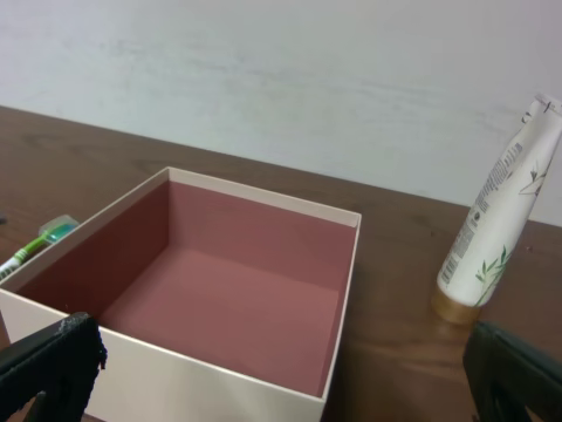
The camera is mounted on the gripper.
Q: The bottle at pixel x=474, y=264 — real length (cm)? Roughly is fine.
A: approximately 21cm
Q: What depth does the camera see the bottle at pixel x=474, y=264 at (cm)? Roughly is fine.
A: approximately 32cm
